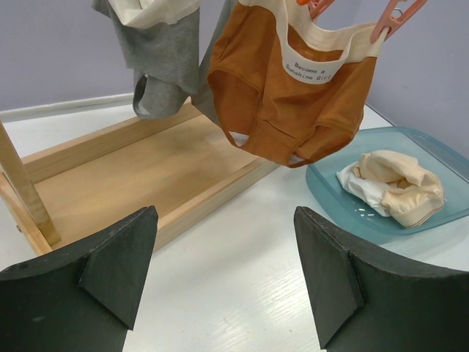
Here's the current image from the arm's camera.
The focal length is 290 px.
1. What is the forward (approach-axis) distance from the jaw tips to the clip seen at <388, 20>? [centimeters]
approx. 21.6 cm
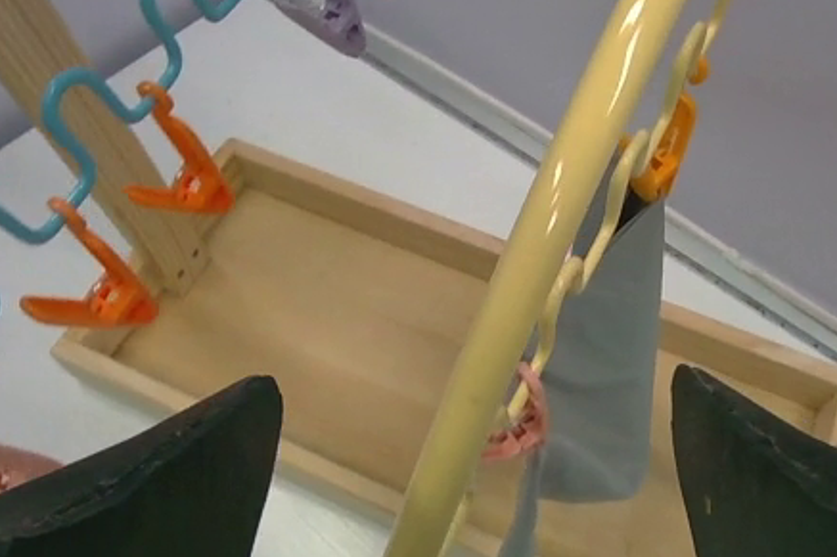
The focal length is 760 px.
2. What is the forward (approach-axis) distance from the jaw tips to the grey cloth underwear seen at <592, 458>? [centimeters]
approx. 9.2 cm
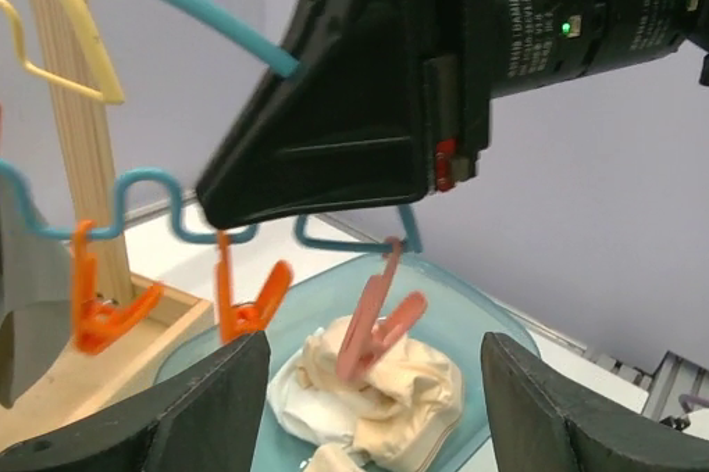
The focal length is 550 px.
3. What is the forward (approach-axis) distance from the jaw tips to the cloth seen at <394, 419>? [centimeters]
approx. 13.9 cm
